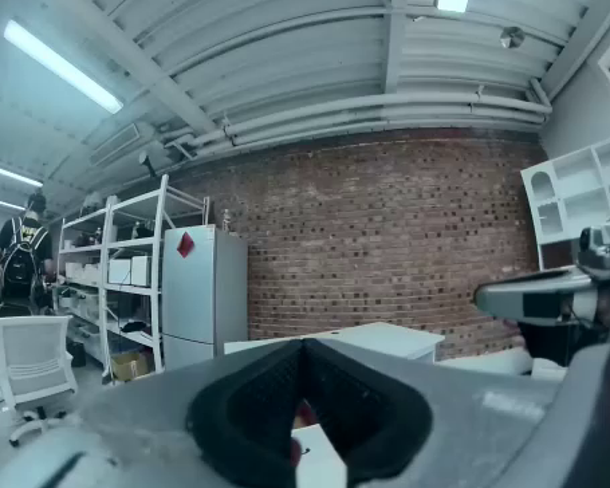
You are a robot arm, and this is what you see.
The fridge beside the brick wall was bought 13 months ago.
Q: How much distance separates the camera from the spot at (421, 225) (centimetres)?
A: Approximately 153cm
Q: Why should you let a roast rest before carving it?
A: Resting lets the juices settle back through the meat, so it stays moister when carved.
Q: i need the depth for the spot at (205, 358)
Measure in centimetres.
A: Approximately 118cm
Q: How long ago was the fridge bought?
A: 13 months ago
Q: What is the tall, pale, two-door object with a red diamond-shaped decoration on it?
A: It is a refrigerator.
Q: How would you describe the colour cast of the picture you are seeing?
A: The picture has a cool, bluish-green tint.
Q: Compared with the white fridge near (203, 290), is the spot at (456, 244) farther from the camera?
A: Yes
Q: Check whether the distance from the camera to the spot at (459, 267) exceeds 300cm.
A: No
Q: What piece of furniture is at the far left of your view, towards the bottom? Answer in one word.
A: Chair
